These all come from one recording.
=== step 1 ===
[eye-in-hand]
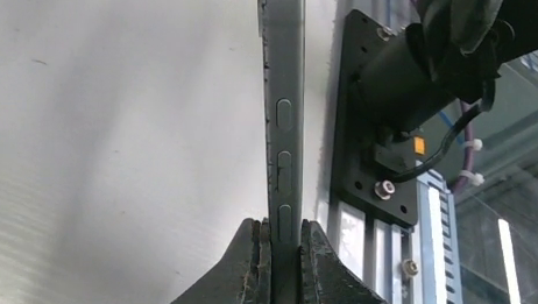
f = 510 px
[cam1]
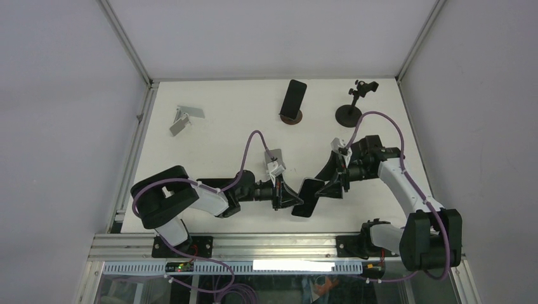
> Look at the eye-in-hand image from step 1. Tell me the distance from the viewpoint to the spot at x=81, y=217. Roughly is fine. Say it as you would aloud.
Twenty-two centimetres.
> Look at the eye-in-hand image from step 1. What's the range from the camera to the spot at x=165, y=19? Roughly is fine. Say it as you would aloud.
Thirty-one centimetres.
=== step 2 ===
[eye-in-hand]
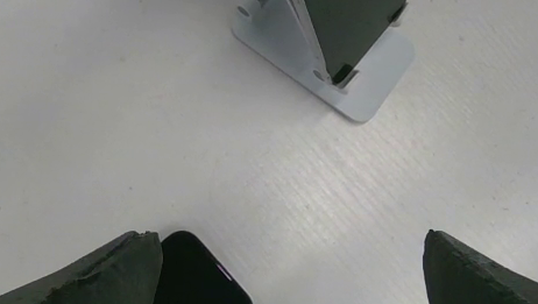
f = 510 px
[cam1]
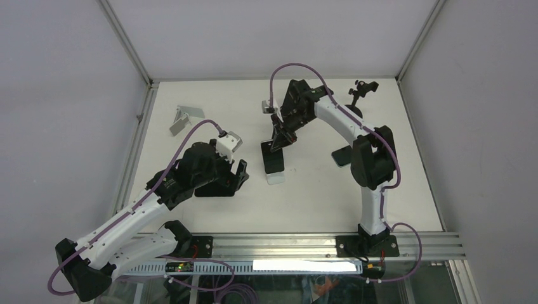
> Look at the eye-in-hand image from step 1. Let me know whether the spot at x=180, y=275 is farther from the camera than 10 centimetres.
Yes.
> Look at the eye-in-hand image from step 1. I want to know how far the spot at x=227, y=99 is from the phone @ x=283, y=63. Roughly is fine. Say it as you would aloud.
Twenty-one centimetres.
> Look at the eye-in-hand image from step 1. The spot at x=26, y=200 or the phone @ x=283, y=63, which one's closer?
The phone @ x=283, y=63.
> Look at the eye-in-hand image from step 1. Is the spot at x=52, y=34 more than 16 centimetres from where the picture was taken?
Yes.
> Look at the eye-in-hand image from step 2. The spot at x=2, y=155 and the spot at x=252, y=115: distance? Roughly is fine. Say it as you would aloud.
Fifteen centimetres.
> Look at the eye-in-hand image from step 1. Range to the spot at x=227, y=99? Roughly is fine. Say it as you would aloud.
Thirty-one centimetres.
